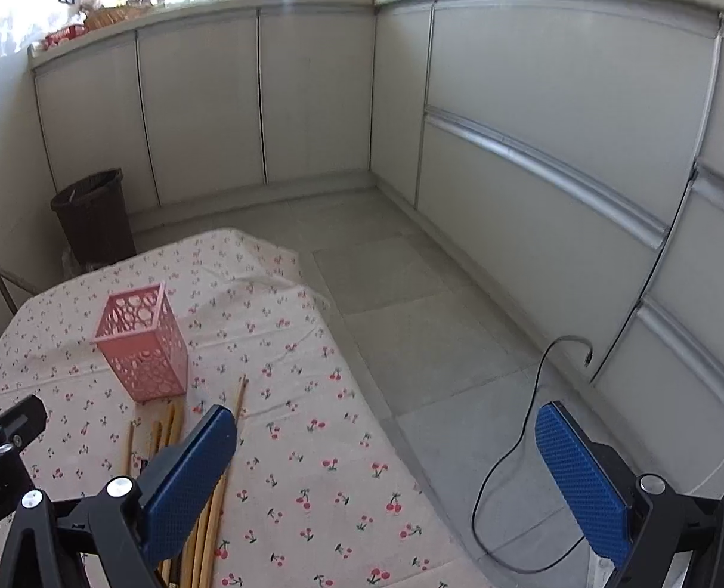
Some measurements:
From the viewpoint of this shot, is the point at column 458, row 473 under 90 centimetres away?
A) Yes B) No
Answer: A
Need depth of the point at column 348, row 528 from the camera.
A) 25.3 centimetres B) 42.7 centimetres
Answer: A
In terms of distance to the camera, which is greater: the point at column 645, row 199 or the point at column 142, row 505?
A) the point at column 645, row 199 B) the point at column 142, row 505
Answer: A
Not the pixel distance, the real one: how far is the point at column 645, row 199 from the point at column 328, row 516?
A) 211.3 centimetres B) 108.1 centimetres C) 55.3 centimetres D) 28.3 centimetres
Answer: C
